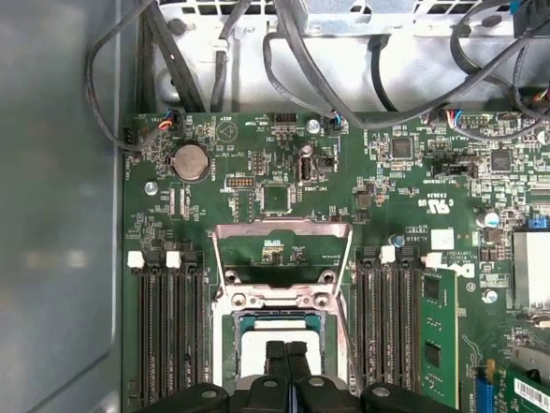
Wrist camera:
- Guess how far the grey case wall at (x=44, y=219) is from the lens. (Unit: inches) A rough figure will do.
= 6
- Determine whether the surface at (x=56, y=65) or the surface at (x=474, y=112) is closer to the camera.
= surface at (x=56, y=65)
- Guess how far the cpu cover at (x=282, y=229) is from the lens. (Unit: inches) A rough figure will do.
= 8
- In this image, is the surface at (x=253, y=285) over 20 in away from the camera? Write 1 for yes and 0 for no.
= 0
- Could you tell me how far apart the grey case wall at (x=44, y=219) and the surface at (x=253, y=285) really are in inches? A rough figure will do.
= 4
